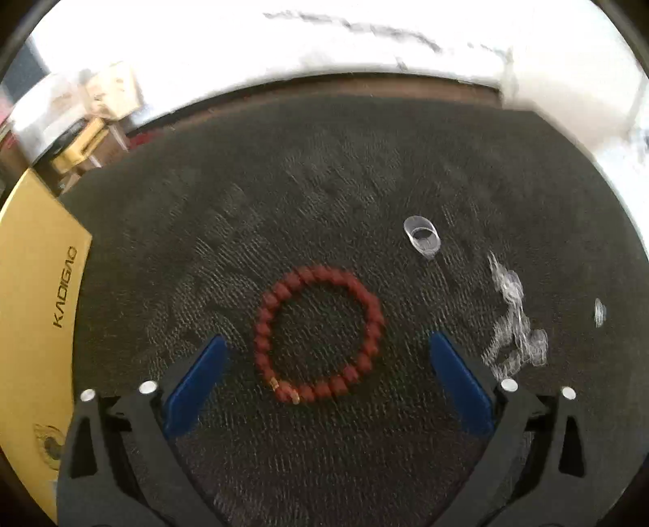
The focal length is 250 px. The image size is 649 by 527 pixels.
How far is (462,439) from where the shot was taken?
0.083m

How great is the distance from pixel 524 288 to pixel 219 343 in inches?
6.82

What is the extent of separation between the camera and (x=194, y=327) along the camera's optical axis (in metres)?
0.121

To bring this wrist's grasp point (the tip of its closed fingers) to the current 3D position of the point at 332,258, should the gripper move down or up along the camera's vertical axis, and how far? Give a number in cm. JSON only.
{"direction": "up", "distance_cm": 3.7}

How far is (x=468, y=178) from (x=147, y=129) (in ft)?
5.707

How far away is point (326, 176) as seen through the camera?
0.167 metres

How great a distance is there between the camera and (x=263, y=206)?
158mm

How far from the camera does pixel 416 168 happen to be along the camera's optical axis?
16.7 centimetres

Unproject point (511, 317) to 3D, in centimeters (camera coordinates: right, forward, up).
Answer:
(10.6, 11.0, -3.1)

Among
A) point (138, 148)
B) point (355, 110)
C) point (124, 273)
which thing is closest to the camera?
point (124, 273)

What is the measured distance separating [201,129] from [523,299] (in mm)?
327

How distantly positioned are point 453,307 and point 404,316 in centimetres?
2.9

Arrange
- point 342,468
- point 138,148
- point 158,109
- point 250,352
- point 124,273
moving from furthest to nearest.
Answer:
point 158,109 > point 138,148 > point 124,273 > point 250,352 > point 342,468

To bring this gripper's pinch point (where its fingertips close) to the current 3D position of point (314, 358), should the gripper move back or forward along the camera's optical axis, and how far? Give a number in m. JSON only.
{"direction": "back", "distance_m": 0.020}

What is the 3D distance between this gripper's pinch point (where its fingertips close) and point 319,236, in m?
0.051

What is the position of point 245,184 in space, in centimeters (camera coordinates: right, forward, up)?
(-5.8, 17.0, 5.7)

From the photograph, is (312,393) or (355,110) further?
(355,110)

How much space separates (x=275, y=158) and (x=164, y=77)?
1447mm

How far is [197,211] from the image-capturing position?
0.162 m

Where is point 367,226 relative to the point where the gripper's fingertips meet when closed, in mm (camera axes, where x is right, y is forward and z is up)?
(25, 14, 56)

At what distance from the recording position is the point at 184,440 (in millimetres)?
90

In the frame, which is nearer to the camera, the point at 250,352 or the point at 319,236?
the point at 250,352

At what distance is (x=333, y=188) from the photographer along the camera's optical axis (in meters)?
0.161

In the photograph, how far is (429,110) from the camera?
0.213 m

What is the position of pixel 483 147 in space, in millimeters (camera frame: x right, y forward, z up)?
(150, 182, 109)

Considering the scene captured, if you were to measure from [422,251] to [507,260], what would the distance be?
61 mm

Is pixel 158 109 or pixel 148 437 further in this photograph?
pixel 158 109
